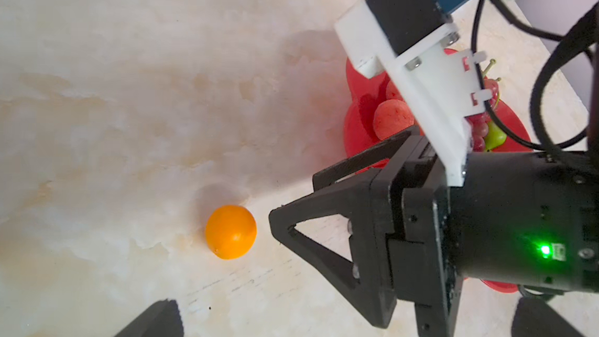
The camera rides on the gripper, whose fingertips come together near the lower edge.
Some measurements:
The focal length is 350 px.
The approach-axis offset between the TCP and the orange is 11.5 cm.
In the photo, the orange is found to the left of the gripper.
